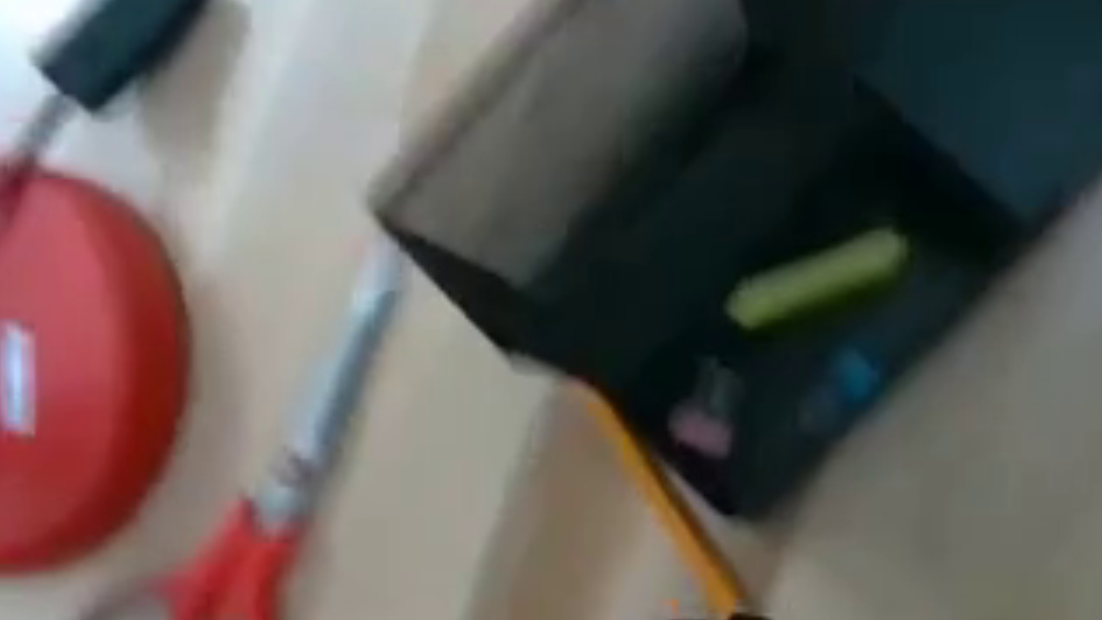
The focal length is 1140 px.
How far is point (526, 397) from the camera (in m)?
0.36
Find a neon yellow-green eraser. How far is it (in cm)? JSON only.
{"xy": [858, 264], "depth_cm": 30.7}
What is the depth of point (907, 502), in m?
0.32
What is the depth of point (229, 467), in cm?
38.5
